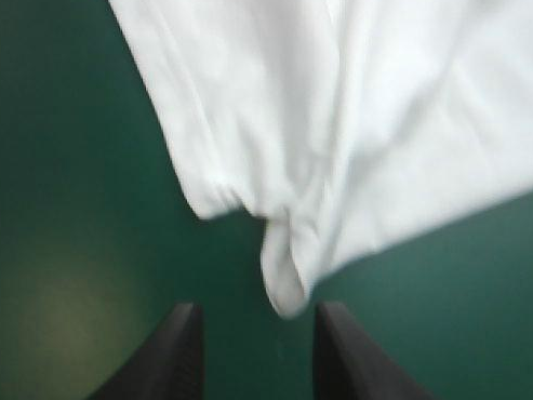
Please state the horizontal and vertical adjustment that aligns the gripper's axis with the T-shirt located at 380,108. Go 5.8cm right and 2.3cm up.
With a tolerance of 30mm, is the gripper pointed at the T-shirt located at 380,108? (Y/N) N
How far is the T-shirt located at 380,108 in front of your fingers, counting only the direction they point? The T-shirt located at 380,108 is 15.0cm ahead.
